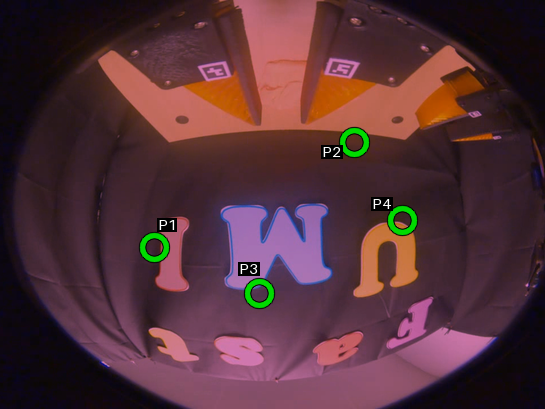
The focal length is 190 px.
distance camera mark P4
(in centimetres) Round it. 59 cm
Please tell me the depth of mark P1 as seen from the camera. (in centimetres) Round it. 58 cm
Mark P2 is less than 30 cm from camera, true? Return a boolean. false
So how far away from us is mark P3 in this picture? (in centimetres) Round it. 56 cm
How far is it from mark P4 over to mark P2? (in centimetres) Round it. 42 cm
